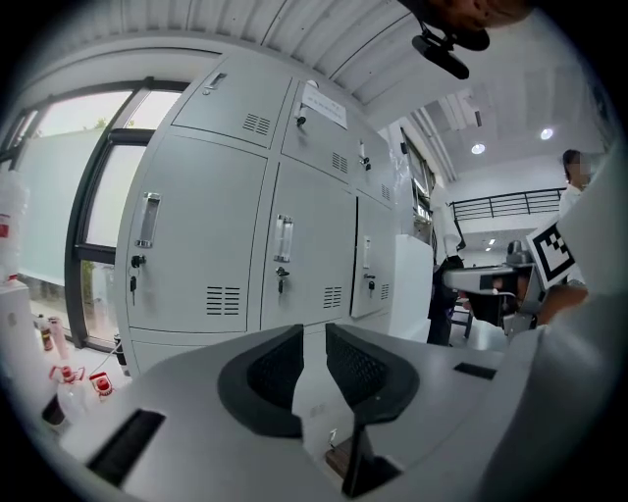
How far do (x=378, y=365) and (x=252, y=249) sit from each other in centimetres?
31.0

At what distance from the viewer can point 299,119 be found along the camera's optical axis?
14.19 inches

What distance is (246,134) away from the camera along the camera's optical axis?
0.30m

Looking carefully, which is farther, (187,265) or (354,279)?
(354,279)

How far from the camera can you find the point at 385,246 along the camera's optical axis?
0.60m

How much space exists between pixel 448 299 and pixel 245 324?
157.6 centimetres

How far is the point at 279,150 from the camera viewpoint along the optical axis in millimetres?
349

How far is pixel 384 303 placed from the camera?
58.6 centimetres

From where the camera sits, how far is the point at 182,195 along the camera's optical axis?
0.756ft

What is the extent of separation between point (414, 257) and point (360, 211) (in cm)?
45.1

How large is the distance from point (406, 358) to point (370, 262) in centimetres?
50.5

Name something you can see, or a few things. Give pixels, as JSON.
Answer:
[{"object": "tall window", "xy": [59, 197]}]

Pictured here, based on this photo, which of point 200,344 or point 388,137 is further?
point 388,137

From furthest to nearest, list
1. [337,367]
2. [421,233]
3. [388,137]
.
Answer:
[388,137] > [421,233] > [337,367]

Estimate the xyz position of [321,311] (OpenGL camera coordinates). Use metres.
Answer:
(0.020, -0.168, -0.406)

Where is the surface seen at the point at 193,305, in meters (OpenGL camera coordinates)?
(-0.241, -0.106, -0.240)

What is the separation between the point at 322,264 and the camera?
412 mm

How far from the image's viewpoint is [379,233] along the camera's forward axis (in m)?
0.58
